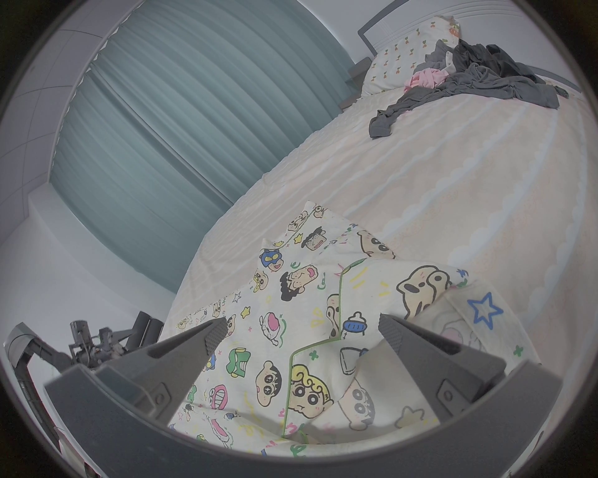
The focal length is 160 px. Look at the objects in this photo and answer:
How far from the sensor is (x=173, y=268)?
5.512ft

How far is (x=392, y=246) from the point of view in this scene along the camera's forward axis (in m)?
0.16

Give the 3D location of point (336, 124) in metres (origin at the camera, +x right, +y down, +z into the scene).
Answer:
(0.206, -0.627, 0.749)

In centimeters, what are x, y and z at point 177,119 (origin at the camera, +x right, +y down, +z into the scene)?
(-99.7, -98.7, 93.9)

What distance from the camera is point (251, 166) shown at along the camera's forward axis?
51.12 inches

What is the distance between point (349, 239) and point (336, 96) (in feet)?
5.31

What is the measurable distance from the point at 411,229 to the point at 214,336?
19.8cm

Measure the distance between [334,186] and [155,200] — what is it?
5.796ft

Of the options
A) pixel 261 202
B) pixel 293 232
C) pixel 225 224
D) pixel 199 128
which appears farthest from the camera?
pixel 199 128

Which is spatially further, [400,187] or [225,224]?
[225,224]

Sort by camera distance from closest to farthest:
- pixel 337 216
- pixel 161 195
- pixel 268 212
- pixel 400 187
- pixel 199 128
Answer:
pixel 400 187, pixel 337 216, pixel 268 212, pixel 199 128, pixel 161 195

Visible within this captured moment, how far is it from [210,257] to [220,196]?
904 millimetres

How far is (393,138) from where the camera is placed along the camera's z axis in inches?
11.31

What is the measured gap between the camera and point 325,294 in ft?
0.58

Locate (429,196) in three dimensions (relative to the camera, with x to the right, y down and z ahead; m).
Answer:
(0.157, -0.051, 0.157)

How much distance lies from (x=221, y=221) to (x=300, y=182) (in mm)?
901

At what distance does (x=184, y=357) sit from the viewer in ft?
0.16

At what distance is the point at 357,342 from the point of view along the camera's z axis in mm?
111

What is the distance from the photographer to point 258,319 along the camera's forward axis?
225mm

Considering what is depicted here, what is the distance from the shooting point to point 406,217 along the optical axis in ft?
0.55

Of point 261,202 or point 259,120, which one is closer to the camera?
point 261,202

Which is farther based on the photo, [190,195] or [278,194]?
[190,195]

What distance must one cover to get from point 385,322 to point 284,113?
1.50 metres
